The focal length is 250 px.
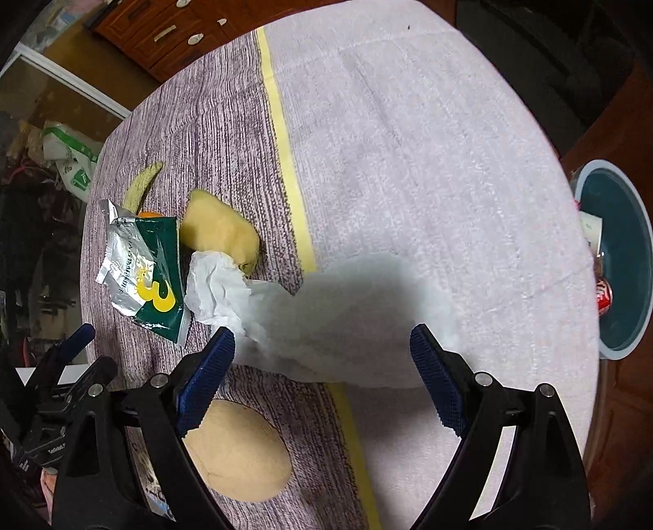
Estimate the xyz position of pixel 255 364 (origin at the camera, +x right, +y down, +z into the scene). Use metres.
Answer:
(-0.047, 0.070, 0.159)

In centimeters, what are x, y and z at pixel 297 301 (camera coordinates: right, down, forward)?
(-1.5, 2.3, 15.1)

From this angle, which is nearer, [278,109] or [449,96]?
[449,96]

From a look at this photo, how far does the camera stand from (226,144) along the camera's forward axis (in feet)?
0.640

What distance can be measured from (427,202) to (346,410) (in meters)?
0.141

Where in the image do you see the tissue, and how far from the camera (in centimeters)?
(220, 290), 14.7 centimeters

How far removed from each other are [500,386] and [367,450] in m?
0.111

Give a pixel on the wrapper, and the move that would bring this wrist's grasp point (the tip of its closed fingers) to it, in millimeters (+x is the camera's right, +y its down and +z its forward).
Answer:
[143,270], offset (-158, -30, 49)

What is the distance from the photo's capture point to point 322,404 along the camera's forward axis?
0.143 metres

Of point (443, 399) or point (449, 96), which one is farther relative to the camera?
point (449, 96)

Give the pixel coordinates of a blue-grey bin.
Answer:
(616,261)

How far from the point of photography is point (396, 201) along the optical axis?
0.148 m

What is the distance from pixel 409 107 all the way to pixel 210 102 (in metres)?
0.203

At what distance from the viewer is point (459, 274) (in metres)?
0.132

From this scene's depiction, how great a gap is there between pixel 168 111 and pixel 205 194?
19.3cm

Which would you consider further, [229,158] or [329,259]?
[229,158]

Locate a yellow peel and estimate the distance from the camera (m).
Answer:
[216,232], 0.165 m

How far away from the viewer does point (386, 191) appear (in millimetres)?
151

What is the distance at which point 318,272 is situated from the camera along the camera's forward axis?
155 mm

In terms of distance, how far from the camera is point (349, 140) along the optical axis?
0.162 m

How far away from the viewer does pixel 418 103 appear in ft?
0.498
